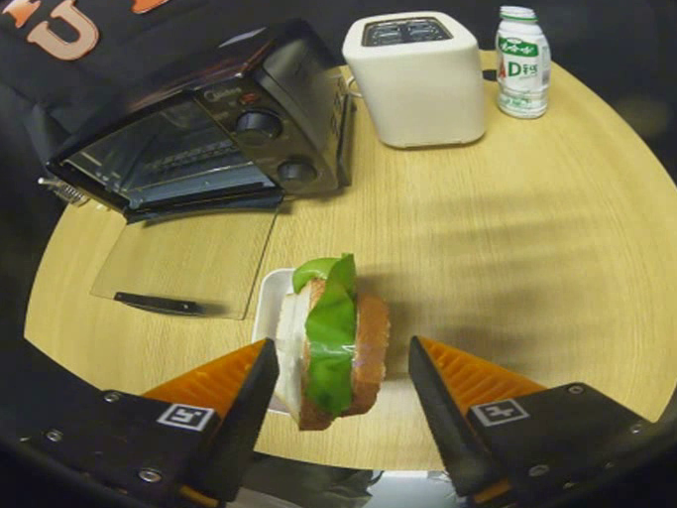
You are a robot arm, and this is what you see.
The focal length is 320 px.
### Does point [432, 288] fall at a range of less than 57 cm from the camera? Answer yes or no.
yes

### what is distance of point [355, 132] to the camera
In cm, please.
38.2

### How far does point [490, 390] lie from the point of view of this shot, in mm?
94

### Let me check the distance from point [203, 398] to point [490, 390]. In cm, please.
9.7

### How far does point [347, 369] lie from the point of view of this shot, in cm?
12.5

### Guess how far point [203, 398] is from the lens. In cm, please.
9.2

